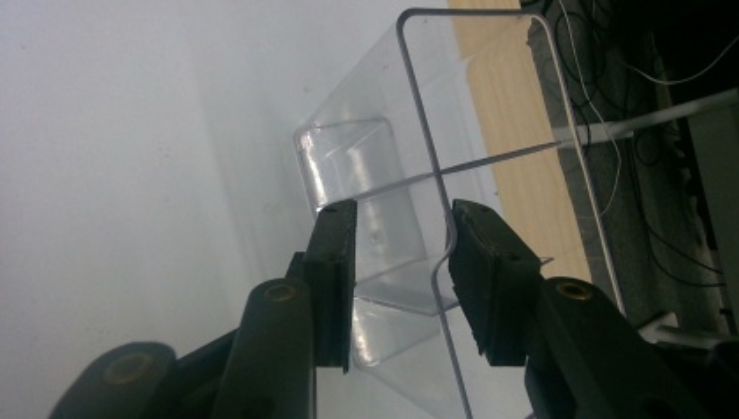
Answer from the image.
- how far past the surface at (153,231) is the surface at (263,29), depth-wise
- 30 mm.
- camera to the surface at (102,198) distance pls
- 149 mm.
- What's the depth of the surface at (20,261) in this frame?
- 136 mm.
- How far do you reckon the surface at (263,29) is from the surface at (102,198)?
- 106 mm.
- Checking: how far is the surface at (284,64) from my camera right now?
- 189 mm.
